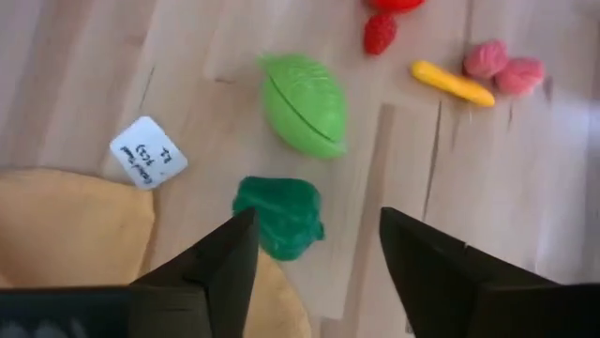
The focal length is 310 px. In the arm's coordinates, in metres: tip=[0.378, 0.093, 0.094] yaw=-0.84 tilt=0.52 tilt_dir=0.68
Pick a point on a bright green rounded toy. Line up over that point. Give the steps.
Bright green rounded toy: pixel (305, 99)
Spot straight below the gripper: (313, 219)
Error right in the image ≈ -0.004 m
Error up in the image ≈ 0.066 m
Image right, in the arm's axes = (cos(yaw), sin(yaw)) = (cos(-0.84), sin(-0.84)) = (0.667, -0.745)
Image up, in the arm's axes = (-sin(yaw), cos(yaw)) = (0.745, 0.667)
Move = error right × image right + error up × image up = -0.004 × (0.667, -0.745) + 0.066 × (0.745, 0.667) = (0.047, 0.047) m
Target = tip + move = (0.378, 0.093) + (0.047, 0.047) = (0.425, 0.140) m
Length of the move = √(0.047² + 0.047²) = 0.066 m
Lined up before the move (within 0.02 m)? 0.066 ≥ 0.02, so no
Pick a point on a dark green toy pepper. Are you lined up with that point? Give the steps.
Dark green toy pepper: pixel (284, 198)
Spot straight below the gripper: (313, 219)
Error right in the image ≈ -0.016 m
Error up in the image ≈ 0.012 m
Image right, in the arm's axes = (cos(yaw), sin(yaw)) = (cos(-0.84), sin(-0.84)) = (0.667, -0.745)
Image up, in the arm's axes = (-sin(yaw), cos(yaw)) = (0.745, 0.667)
Move = error right × image right + error up × image up = -0.016 × (0.667, -0.745) + 0.012 × (0.745, 0.667) = (-0.002, 0.020) m
Target = tip + move = (0.378, 0.093) + (-0.002, 0.020) = (0.376, 0.113) m
Length of the move = √((-0.002)² + 0.020²) = 0.02010 m
Lined up (within 0.02 m)? 0.02010 ≥ 0.02, so no
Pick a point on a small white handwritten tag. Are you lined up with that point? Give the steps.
Small white handwritten tag: pixel (151, 158)
Spot straight below the gripper: (313, 219)
Error right in the image ≈ -0.106 m
Error up in the image ≈ 0.040 m
Image right, in the arm's axes = (cos(yaw), sin(yaw)) = (cos(-0.84), sin(-0.84)) = (0.667, -0.745)
Image up, in the arm's axes = (-sin(yaw), cos(yaw)) = (0.745, 0.667)
Move = error right × image right + error up × image up = -0.106 × (0.667, -0.745) + 0.040 × (0.745, 0.667) = (-0.041, 0.106) m
Target = tip + move = (0.378, 0.093) + (-0.041, 0.106) = (0.337, 0.199) m
Length of the move = √((-0.041)² + 0.106²) = 0.114 m
Lined up (within 0.02 m)? 0.114 ≥ 0.02, so no
